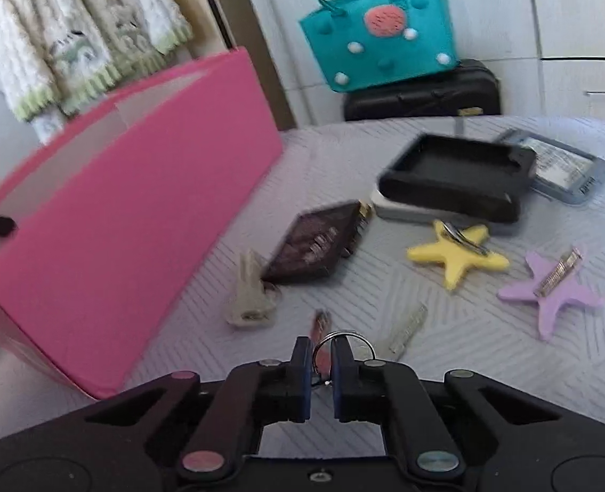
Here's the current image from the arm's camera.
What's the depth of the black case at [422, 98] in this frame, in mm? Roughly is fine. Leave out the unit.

761

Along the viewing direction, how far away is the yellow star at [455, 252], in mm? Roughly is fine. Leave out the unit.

198

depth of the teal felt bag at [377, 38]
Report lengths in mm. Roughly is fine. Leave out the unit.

737

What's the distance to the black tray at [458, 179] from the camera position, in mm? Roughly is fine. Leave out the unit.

217

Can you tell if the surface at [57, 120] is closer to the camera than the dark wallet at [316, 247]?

Nope.

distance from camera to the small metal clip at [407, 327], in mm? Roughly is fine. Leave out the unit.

184

